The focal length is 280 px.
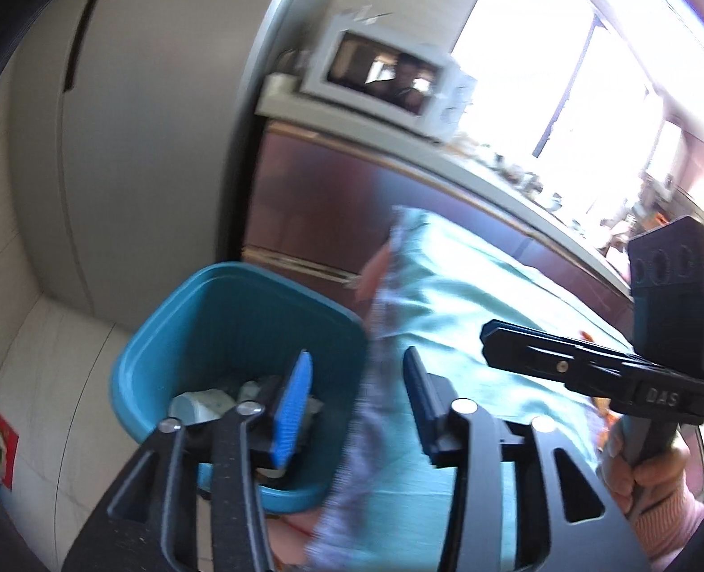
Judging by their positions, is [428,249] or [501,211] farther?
[501,211]

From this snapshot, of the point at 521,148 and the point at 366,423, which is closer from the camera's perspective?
the point at 366,423

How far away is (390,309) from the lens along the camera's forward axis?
0.750 feet

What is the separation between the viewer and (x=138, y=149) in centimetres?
36.5

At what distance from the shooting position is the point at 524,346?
0.10 m

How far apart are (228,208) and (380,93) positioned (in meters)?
0.47

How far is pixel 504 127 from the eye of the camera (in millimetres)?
1014

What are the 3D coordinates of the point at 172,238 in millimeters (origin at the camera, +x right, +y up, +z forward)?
(-393, 102, 506)

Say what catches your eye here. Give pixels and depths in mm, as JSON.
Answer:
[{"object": "bin", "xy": [183, 327], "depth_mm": 226}]

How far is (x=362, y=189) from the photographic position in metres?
0.56

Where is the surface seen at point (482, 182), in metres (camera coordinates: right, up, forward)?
(0.293, 0.234, 0.543)

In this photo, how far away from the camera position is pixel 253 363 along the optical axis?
300mm

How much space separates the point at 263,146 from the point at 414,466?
1.863 ft

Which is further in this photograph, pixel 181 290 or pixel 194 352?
pixel 194 352

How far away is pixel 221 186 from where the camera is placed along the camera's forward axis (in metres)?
0.46

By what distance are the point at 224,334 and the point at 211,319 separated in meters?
0.03

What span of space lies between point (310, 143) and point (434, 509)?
565mm

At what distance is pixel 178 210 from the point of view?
0.47 meters
